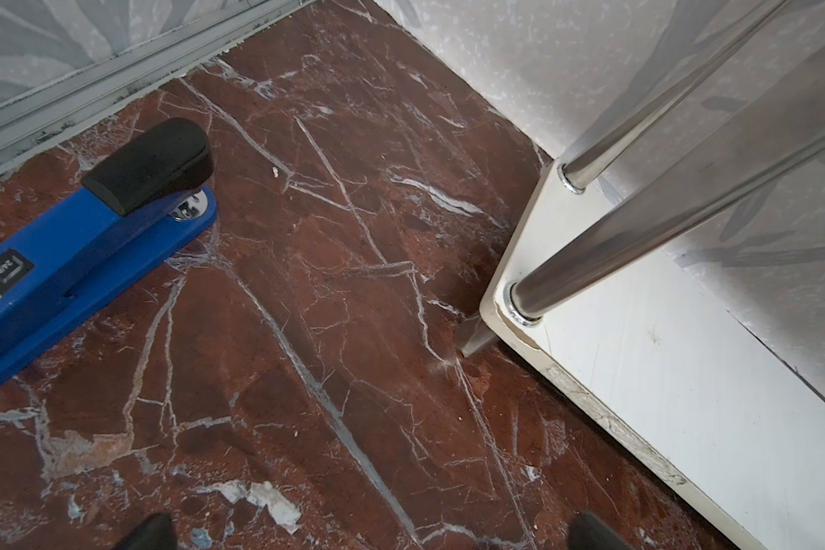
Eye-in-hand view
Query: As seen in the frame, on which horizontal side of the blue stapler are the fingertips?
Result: right
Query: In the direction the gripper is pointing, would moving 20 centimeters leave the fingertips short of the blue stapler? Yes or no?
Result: no
